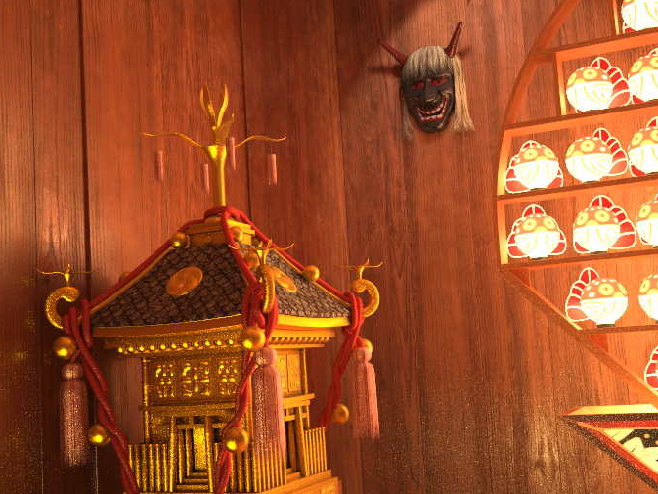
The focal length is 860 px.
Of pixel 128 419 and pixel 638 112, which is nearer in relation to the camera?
pixel 128 419

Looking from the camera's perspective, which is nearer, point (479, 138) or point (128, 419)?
point (128, 419)

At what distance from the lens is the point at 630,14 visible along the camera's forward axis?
2.62 metres

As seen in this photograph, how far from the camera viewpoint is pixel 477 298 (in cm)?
337

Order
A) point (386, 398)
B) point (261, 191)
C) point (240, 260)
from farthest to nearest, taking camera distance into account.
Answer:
1. point (386, 398)
2. point (261, 191)
3. point (240, 260)

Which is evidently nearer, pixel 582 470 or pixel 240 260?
pixel 240 260

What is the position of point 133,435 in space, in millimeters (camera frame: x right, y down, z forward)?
(-502, 485, 2219)

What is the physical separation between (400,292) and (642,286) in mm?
1161

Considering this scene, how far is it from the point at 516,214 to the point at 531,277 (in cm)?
25

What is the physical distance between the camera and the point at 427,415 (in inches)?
134

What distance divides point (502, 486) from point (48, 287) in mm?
1989

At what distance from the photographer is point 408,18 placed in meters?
3.61

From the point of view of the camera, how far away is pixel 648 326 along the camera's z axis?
251 cm

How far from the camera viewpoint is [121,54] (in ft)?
7.74

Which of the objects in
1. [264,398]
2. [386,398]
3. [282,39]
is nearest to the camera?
[264,398]

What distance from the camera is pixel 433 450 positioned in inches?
133

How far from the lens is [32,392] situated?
192 cm

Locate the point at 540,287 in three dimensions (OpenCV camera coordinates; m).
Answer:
(0.80, 0.15, 3.27)

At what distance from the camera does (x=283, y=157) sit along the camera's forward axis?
10.4 ft

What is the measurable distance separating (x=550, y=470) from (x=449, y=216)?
1.05 meters

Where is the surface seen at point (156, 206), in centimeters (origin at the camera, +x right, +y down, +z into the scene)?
(-48, -11, 243)

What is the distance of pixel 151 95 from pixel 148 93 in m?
0.01

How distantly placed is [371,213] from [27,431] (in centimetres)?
197
